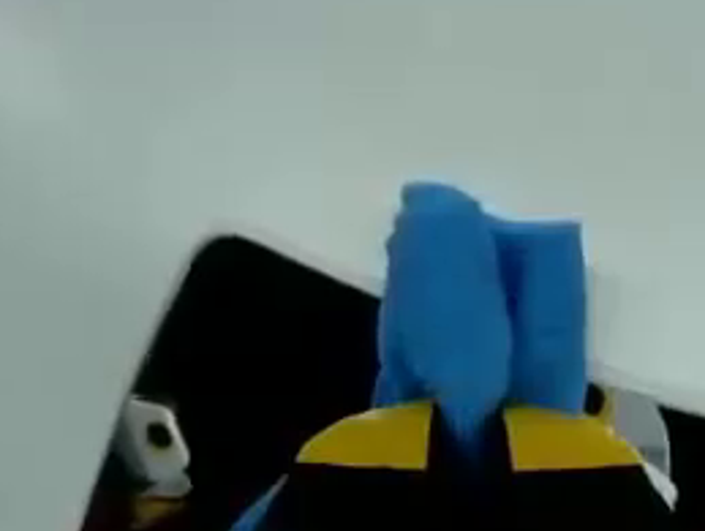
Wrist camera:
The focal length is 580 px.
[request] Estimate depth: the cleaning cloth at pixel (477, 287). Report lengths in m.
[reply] 0.110 metres.
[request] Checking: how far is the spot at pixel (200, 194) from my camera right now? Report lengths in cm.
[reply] 18.7 centimetres.
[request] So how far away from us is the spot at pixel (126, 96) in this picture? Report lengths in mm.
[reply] 216 millimetres.
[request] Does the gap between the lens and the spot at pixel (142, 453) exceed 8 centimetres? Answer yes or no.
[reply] Yes.
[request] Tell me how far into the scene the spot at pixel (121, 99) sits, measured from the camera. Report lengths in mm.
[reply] 217 millimetres.
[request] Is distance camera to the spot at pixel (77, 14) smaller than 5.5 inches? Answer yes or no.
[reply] No.
